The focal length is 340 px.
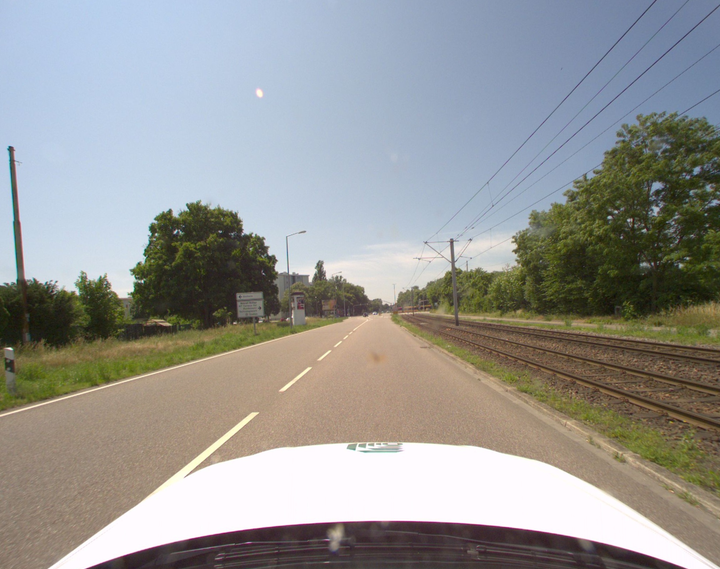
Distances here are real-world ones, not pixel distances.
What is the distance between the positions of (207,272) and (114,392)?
124ft

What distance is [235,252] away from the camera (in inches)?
1803

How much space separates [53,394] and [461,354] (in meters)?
10.3

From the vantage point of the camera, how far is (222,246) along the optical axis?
41.0m

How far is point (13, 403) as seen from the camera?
20.6 feet

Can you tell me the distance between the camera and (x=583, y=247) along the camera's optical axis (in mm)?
28878

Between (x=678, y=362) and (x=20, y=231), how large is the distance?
1061 inches

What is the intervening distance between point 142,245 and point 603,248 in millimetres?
41088

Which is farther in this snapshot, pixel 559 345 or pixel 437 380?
pixel 559 345

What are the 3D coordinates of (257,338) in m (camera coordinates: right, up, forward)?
(-6.21, -3.30, 20.83)

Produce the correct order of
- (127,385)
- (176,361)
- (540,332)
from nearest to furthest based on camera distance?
(127,385) → (176,361) → (540,332)

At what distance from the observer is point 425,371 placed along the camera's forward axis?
8.64 meters

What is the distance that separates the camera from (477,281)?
66810 mm

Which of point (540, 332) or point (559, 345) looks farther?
point (540, 332)

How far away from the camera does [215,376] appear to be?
861 cm

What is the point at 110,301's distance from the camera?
83.4ft

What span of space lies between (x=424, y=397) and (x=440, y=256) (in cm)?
2450

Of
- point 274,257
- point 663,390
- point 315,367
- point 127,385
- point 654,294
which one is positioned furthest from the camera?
point 274,257

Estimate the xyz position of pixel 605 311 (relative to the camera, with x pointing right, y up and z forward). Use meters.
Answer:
(19.02, -2.11, 25.94)

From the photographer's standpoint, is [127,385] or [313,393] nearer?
[313,393]

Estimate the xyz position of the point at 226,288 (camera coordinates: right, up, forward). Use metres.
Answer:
(-14.83, -0.52, 38.99)

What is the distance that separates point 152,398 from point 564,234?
2917 cm

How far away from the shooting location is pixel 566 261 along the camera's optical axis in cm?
2864
